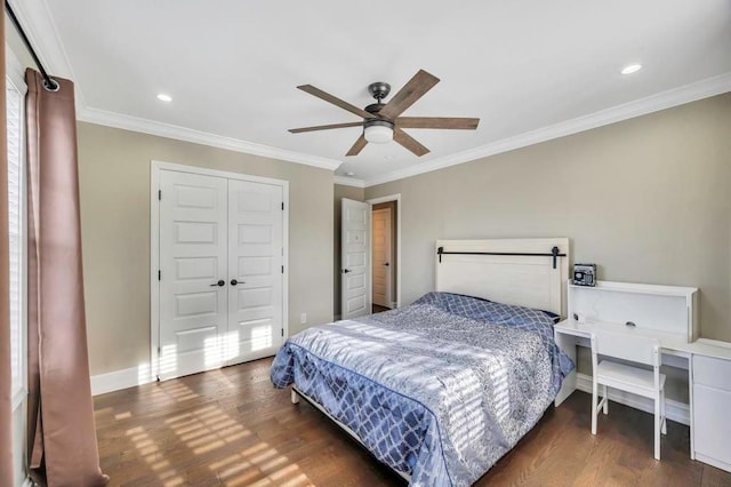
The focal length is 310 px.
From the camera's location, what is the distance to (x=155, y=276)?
3.09 meters

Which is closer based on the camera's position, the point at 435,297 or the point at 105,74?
the point at 105,74

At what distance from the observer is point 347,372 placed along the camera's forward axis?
204 cm

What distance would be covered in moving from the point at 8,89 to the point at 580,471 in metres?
3.66

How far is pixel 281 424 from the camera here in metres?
2.38

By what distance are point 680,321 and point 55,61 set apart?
15.4 ft

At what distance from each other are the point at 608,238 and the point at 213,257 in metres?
3.86

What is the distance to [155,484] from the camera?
1806mm

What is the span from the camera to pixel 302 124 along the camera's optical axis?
3.02 meters

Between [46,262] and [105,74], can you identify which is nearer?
[46,262]

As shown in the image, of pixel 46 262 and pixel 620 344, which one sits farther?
pixel 620 344

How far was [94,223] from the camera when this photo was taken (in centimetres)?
280

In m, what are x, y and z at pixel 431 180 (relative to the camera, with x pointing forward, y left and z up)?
(4.35, -0.91, 0.88)

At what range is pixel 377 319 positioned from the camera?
10.2 ft

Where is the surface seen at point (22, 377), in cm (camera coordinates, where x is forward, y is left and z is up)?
(158, 173, -68)

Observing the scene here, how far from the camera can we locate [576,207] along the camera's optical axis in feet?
9.75

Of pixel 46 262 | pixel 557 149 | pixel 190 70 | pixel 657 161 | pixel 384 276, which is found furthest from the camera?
pixel 384 276

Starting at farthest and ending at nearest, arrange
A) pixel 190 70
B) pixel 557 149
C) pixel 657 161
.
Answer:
pixel 557 149 > pixel 657 161 > pixel 190 70

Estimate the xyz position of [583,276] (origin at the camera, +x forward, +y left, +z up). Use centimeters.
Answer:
(277, -192, -29)

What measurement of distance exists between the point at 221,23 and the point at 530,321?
3107 mm

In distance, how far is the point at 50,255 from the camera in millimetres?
1642

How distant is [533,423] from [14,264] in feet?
10.5

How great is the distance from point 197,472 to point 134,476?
36 centimetres
